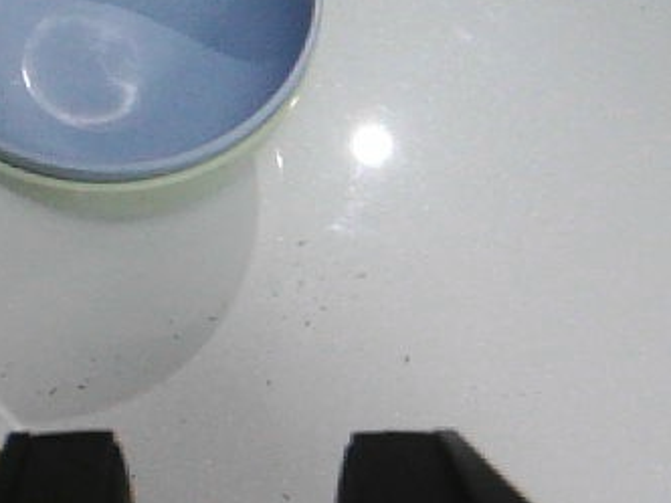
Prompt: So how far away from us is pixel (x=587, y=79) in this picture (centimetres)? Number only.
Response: 39.8

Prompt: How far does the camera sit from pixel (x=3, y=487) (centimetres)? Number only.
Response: 9.6

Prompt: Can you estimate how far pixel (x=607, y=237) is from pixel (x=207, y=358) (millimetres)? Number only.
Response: 150

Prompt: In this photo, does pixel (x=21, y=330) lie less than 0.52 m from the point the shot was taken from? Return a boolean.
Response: true

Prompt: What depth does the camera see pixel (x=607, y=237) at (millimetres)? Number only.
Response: 368

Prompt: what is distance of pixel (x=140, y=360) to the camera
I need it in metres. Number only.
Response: 0.319

